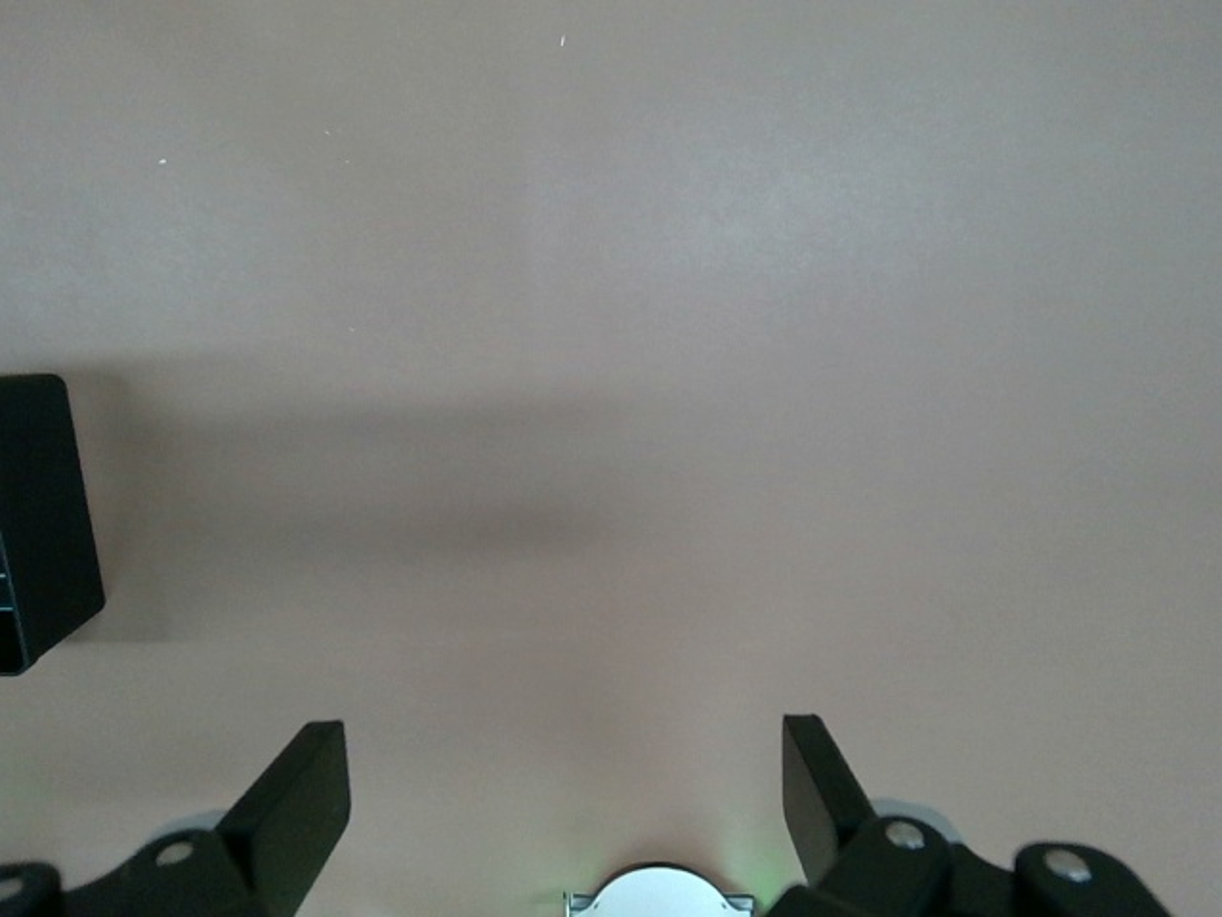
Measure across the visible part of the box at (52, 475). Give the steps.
True size: about 23.0 cm
Edge pixels: (52, 375), (52, 646)
Apparent size = 646 - 375 = 271 px
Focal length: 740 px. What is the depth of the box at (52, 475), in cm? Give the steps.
Distance = focal length * true size / apparent size = 740 * 23.0 / 271 = 62.8 cm
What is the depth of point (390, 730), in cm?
71.2
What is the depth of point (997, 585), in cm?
64.3
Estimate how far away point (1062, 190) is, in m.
0.57
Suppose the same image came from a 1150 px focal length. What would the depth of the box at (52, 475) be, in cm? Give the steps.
Distance = focal length * true size / apparent size = 1150 * 23.0 / 271 = 97.6 cm
